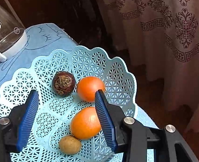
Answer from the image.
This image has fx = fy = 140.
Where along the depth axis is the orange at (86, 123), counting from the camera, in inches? 6 in
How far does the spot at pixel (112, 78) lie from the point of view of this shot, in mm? 201 mm
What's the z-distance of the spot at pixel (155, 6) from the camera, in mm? 588 mm
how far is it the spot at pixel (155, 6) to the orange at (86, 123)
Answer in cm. 65 cm
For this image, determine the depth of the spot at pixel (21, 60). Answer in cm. 36 cm
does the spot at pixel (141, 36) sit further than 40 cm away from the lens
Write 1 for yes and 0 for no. 1
